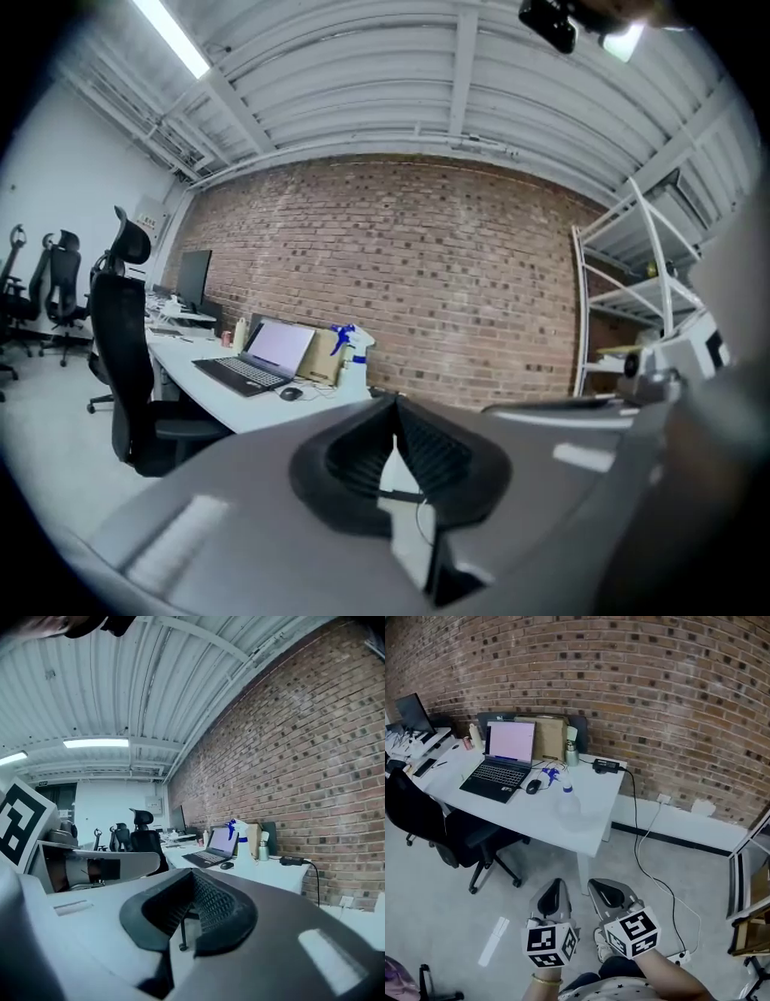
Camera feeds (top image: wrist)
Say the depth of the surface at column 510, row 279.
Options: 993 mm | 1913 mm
993 mm
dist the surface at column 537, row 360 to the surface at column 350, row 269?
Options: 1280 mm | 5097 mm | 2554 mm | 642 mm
1280 mm
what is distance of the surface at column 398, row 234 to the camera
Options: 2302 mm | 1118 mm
1118 mm
